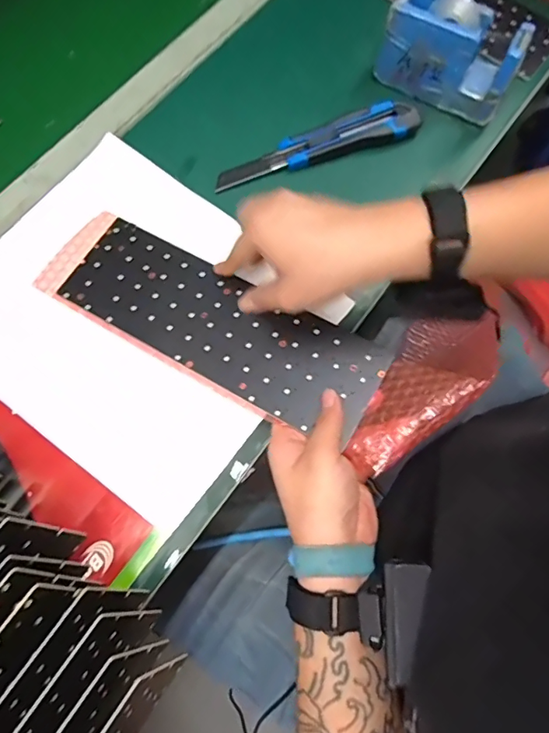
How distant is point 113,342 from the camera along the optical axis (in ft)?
1.35

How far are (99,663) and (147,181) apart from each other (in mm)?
396

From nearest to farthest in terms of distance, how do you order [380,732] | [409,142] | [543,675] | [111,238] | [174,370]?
1. [543,675]
2. [380,732]
3. [174,370]
4. [111,238]
5. [409,142]

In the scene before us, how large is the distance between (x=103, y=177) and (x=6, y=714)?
419 millimetres

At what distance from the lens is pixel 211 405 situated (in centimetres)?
39.0

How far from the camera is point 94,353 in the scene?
41.2 centimetres

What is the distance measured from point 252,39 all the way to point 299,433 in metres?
0.44

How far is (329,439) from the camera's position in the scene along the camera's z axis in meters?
0.34

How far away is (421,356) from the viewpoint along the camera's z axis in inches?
19.50

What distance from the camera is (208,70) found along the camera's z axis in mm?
516

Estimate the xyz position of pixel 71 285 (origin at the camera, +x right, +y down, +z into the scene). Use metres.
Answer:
(-0.180, -0.072, 0.430)

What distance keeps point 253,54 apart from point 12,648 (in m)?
0.57

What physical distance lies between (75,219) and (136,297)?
0.10 meters

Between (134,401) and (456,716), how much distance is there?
299 millimetres

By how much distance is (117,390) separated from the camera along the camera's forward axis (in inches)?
15.89

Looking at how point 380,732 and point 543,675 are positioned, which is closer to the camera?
point 543,675

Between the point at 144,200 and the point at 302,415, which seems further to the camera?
the point at 144,200

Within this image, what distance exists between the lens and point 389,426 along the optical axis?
1.187ft

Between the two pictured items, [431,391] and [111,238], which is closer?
[431,391]

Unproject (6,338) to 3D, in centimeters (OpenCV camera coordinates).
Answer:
(-23.0, -2.4, 41.7)

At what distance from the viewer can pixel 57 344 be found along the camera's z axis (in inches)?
16.39

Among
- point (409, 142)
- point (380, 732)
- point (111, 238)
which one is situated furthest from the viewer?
point (409, 142)

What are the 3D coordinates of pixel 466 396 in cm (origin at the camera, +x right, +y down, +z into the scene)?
(14.1, 2.2, 35.6)
